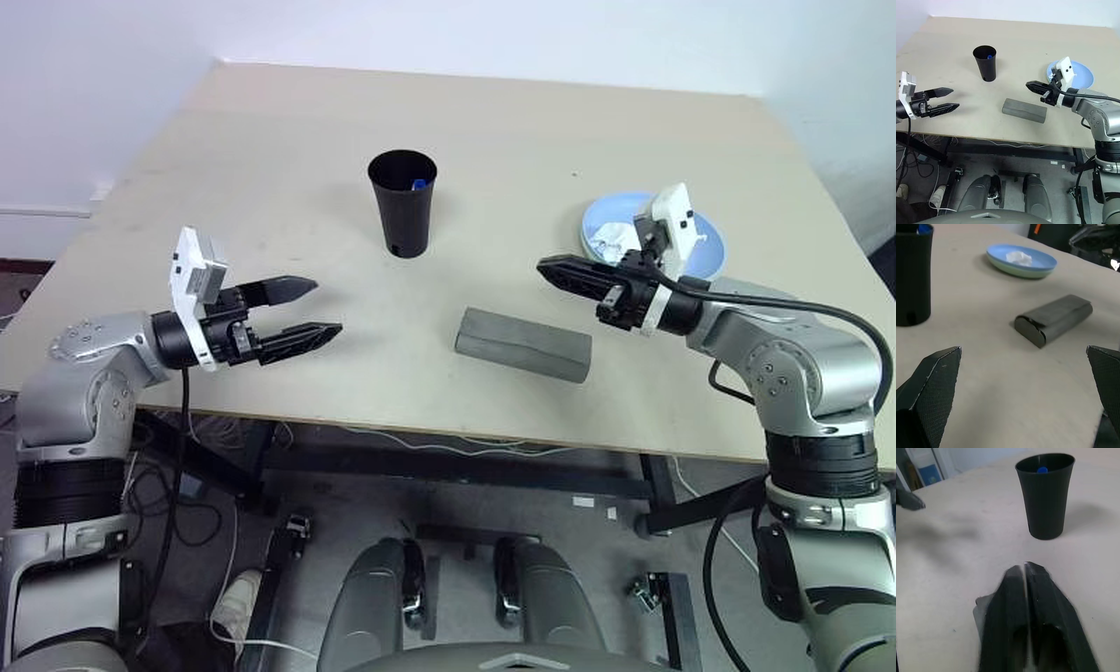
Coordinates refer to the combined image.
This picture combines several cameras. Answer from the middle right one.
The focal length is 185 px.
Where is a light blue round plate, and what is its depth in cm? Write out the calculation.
Pixel: (1042, 261)
Edge pixels: (987, 249), (1055, 265)
Size in the image = √((1055 − 987)² + (265 − 249)²) = 70 px
True size ≈ 17.2 cm
Depth = focal length × true size / size in the image = 185 × 17.2 / 70 = 45.5 cm
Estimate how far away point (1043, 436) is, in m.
0.157
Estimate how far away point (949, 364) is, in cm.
8.3
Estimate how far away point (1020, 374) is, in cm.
20.3
